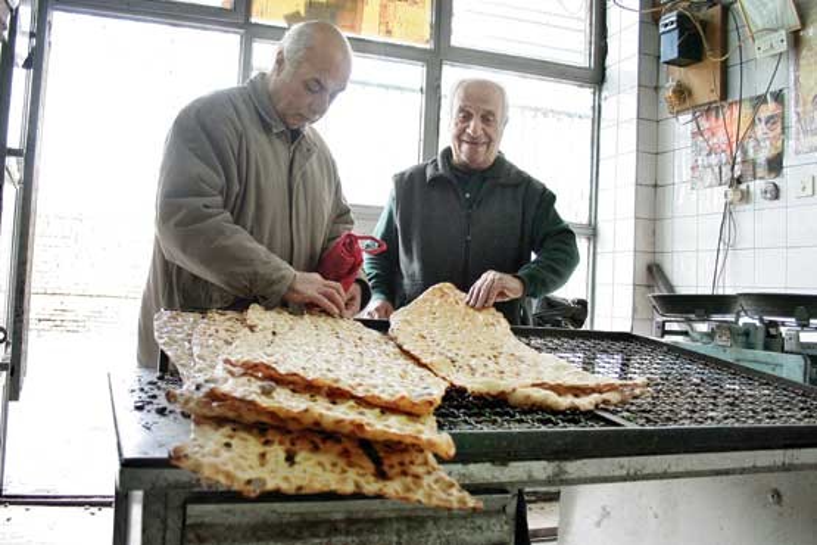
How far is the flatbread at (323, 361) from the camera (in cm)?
97.0
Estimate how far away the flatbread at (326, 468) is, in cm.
68.5
